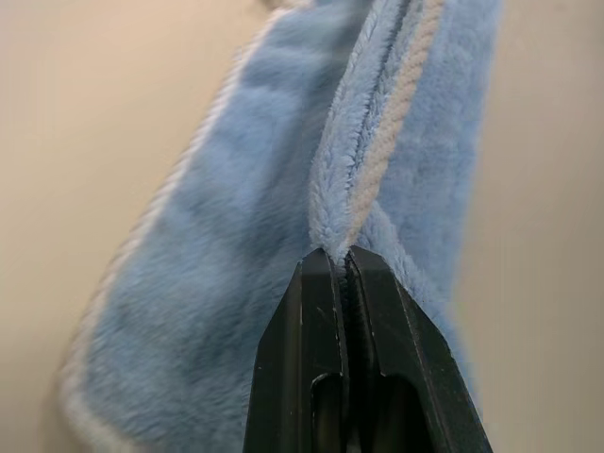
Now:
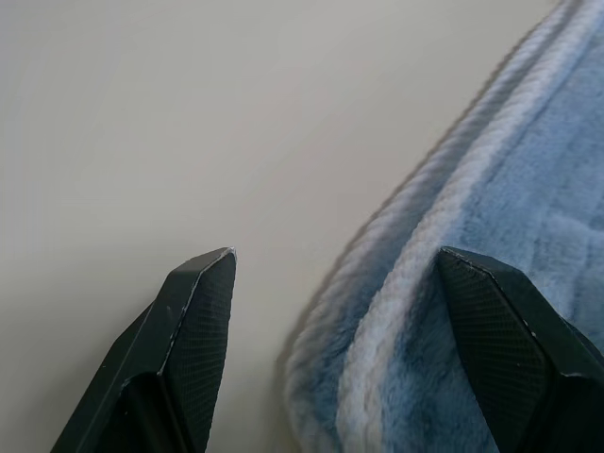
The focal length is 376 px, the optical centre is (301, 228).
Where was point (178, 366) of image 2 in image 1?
on the gripper
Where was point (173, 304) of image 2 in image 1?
on the gripper
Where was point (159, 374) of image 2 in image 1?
on the gripper
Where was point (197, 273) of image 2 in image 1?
on the gripper
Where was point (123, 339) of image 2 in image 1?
on the gripper
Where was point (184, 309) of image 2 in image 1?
on the gripper
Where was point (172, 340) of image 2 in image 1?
on the gripper
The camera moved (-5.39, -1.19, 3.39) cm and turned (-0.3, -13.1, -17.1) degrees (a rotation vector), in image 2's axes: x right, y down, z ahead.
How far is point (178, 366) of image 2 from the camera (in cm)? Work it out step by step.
Match in image 1: it moves with the camera, so can't triangulate
Depth by eye ≈ 6.2 cm
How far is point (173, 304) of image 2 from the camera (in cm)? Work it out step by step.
Match in image 1: it moves with the camera, so can't triangulate
Depth by eye ≈ 6.8 cm
